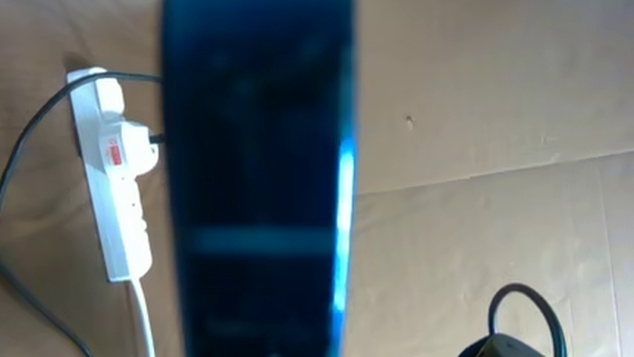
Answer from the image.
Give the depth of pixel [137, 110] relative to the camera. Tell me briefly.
Pixel [137, 110] lies at roughly 58.8 cm from the camera.
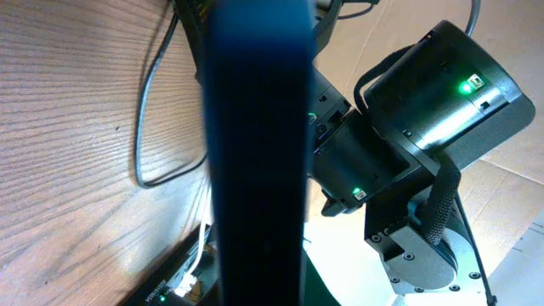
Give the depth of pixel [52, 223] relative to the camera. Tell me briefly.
Pixel [52, 223] lies at roughly 19.2 cm from the camera.
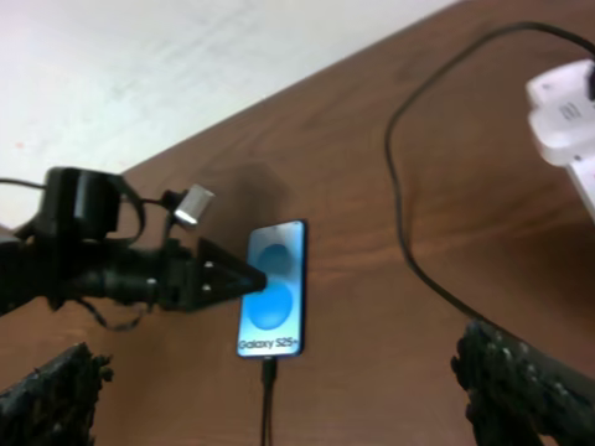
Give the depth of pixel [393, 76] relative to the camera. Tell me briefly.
Pixel [393, 76] lies at roughly 51.9 cm from the camera.
